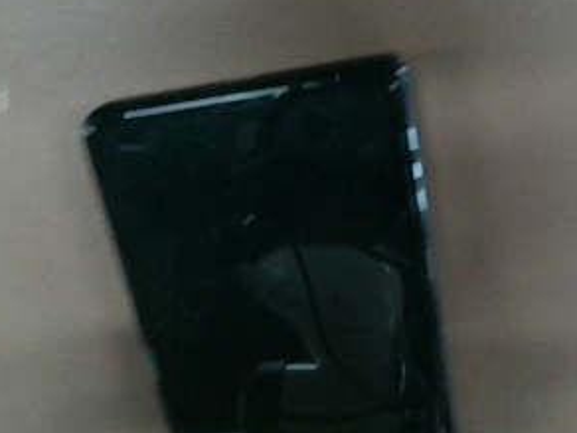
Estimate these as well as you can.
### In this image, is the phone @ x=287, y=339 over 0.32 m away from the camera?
No

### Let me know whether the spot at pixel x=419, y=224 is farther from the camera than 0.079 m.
Yes

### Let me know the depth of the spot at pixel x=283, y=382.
Approx. 0.18 m

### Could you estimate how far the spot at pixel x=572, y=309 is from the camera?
Approx. 0.18 m

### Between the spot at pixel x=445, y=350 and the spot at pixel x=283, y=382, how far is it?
Approx. 0.04 m

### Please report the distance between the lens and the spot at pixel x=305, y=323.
Approx. 0.18 m

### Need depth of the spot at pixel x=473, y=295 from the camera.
Approx. 0.18 m

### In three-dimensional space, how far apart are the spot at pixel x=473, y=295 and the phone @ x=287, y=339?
Approx. 0.05 m

